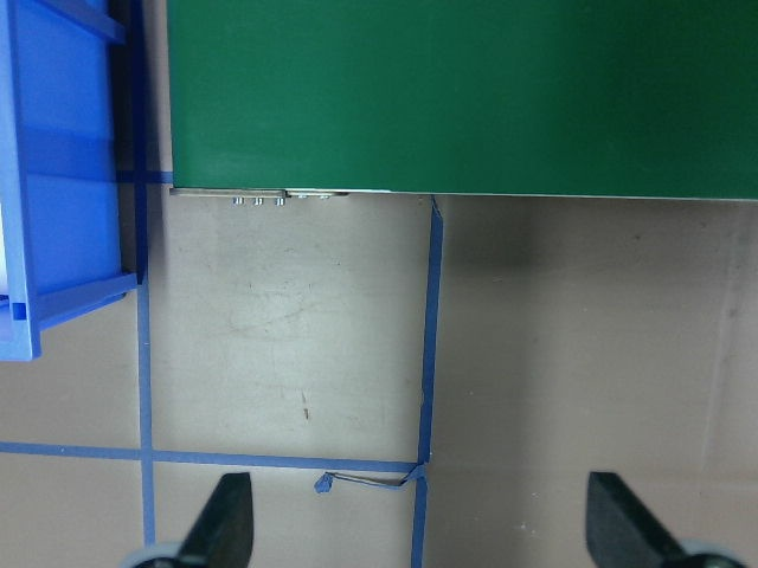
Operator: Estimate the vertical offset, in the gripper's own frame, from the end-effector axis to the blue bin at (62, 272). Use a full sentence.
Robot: For the arm to point straight at the blue bin at (62, 272), its up/down shift in the gripper's own frame is 0.043m up.
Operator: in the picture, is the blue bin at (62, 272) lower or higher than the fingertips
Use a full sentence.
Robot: The blue bin at (62, 272) is higher in the picture.
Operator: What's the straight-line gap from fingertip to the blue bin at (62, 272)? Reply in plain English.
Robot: Straight-line range from the fingertips to the blue bin at (62, 272): 0.311m.
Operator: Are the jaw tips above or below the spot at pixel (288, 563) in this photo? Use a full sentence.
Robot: In the photo, the jaw tips are above the spot at pixel (288, 563).
